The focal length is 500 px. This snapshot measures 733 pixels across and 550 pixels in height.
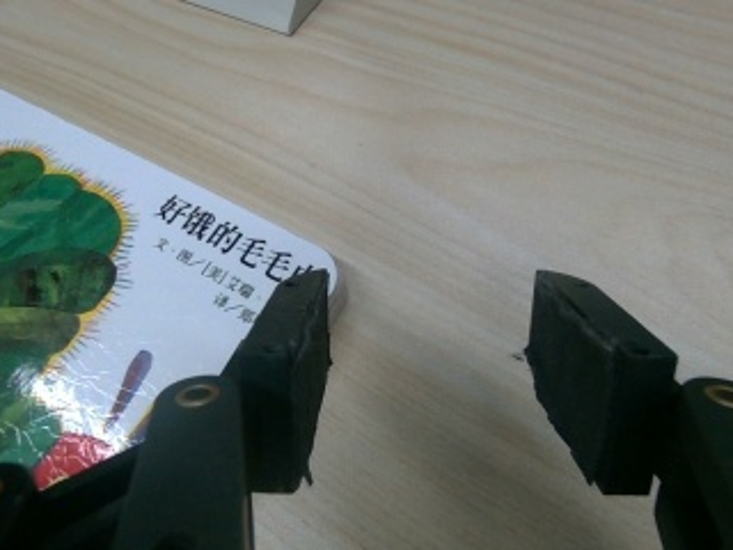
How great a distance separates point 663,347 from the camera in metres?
0.07

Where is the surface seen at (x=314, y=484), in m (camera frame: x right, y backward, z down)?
(-0.012, -0.116, 0.049)

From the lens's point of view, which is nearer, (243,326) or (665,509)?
(665,509)

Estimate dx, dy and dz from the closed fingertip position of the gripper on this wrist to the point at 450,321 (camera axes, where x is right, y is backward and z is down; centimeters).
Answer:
(0.8, -1.6, 0.4)

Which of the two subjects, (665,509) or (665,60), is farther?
(665,60)

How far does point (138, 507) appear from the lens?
49 mm

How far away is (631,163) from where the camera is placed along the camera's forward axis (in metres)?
0.14

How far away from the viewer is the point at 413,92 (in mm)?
162

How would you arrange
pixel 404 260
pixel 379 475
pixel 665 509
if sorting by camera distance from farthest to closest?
1. pixel 404 260
2. pixel 379 475
3. pixel 665 509

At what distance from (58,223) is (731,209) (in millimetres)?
185

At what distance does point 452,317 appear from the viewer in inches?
5.06

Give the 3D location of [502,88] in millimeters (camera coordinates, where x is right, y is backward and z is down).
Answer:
(44, -158, -60)

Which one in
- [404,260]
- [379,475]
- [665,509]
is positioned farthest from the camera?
[404,260]

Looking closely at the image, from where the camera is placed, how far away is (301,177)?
15.5 cm

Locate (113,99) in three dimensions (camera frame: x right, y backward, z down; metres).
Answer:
(-0.091, -0.182, -0.063)

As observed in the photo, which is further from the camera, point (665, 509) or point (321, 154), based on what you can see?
point (321, 154)

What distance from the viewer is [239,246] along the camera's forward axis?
0.13m

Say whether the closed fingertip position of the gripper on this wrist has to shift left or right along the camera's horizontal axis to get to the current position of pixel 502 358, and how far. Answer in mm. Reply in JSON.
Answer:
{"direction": "right", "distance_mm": 21}

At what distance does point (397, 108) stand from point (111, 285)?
10.0cm

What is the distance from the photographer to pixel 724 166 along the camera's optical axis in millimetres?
134

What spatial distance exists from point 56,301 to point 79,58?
0.374 feet

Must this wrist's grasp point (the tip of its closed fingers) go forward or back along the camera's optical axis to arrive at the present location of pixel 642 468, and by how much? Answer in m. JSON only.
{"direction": "back", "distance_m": 0.042}

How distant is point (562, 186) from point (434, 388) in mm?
68

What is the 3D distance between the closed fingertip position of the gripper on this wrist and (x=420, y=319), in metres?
0.02

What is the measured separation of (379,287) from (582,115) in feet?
0.27

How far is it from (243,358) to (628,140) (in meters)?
0.13

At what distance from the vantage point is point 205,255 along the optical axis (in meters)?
0.13
